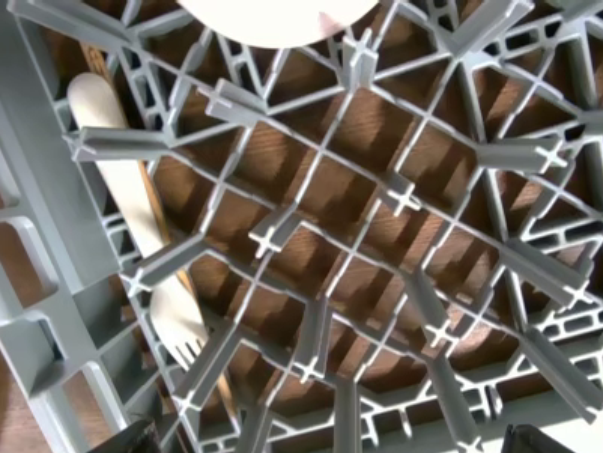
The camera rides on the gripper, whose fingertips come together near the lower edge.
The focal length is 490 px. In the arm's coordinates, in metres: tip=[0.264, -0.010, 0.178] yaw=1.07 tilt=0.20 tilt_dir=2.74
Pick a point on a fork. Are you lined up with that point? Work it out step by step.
Fork: pixel (142, 196)
Where the gripper would land: (340, 261)
Gap right in the image: about -0.099 m
Gap up in the image: about 0.035 m
Image right, in the arm's axes = (cos(yaw), sin(yaw)) = (cos(1.07), sin(1.07)) = (0.480, 0.877)
Image up, in the arm's axes = (-sin(yaw), cos(yaw)) = (-0.877, 0.480)
Move = gap right * image right + gap up * image up = -0.099 * (0.480, 0.877) + 0.035 * (-0.877, 0.480) = (-0.078, -0.070) m
New position = tip + move = (0.264, -0.010) + (-0.078, -0.070) = (0.186, -0.080) m
Distance to move = sqrt((-0.078)^2 + (-0.070)^2) = 0.105 m
Lined up (within 0.02 m)? 0.105 >= 0.02, so no
